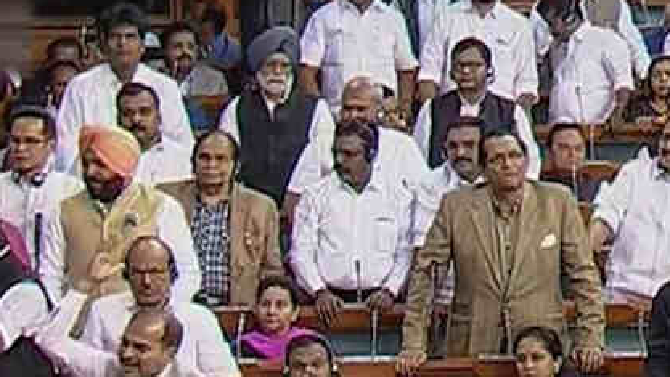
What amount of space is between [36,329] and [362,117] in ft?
7.73

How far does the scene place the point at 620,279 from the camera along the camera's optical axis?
355 inches

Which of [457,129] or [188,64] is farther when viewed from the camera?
[188,64]

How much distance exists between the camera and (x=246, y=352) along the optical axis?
8348mm

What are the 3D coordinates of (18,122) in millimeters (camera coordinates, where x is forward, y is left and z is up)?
(8226, 1047, 218)

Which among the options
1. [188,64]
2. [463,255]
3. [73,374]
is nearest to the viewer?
[73,374]

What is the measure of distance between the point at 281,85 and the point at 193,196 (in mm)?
1216

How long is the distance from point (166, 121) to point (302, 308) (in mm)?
1124

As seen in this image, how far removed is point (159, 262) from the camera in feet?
22.5

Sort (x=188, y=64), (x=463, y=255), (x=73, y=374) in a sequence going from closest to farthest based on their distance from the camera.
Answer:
(x=73, y=374) < (x=463, y=255) < (x=188, y=64)

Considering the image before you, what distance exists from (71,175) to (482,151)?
1.48 m

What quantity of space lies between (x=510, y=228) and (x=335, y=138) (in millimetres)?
1133

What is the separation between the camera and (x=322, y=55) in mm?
11232

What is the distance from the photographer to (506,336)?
833 centimetres

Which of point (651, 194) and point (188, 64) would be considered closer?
point (651, 194)

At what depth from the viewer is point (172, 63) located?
456 inches

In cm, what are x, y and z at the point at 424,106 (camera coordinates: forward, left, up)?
(1024, -37, 34)

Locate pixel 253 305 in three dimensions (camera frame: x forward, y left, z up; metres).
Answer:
(8.63, 0.29, -0.41)

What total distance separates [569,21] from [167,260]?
196 inches

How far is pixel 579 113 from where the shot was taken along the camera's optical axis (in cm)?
1159

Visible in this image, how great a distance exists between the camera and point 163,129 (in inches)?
375

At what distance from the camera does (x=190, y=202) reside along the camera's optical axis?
341 inches
